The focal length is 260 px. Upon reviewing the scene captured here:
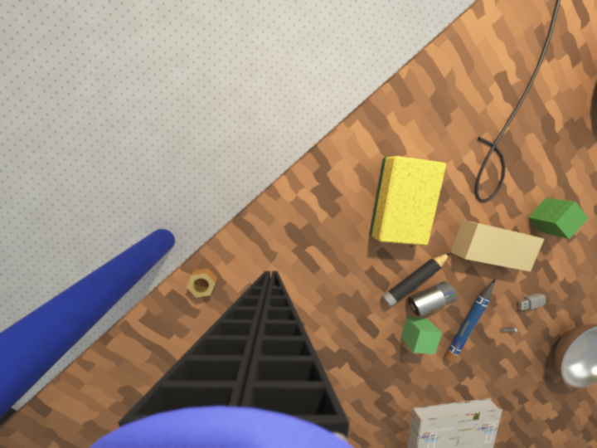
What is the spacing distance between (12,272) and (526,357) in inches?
58.51

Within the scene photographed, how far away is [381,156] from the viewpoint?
28.8cm

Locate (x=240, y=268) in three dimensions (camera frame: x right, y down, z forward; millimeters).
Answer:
(-65, 50, 293)

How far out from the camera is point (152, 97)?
0.893 m

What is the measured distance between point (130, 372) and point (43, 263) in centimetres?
99.1

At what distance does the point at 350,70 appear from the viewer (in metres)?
0.969

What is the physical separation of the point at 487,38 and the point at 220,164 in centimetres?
85.2

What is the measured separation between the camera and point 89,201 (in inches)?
36.85

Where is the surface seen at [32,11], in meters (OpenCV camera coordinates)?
(-0.806, -0.645, 0.795)

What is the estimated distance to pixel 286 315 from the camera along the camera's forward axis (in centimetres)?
8.9

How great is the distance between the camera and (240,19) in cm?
88.1

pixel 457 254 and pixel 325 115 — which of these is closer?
pixel 457 254

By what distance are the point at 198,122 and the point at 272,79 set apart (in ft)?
0.999

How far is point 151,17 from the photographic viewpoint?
842 mm

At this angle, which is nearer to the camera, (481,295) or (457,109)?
(457,109)

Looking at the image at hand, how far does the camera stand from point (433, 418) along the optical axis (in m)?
0.364

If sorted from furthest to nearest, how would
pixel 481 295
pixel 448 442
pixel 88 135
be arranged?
pixel 88 135, pixel 448 442, pixel 481 295

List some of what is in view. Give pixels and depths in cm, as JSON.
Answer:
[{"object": "block", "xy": [420, 335], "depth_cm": 31.4}, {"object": "sponge", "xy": [406, 200], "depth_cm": 27.4}, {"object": "nut", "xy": [199, 289], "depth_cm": 28.4}, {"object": "marker", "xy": [414, 280], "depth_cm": 31.4}, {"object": "battery", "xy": [432, 299], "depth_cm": 31.3}]
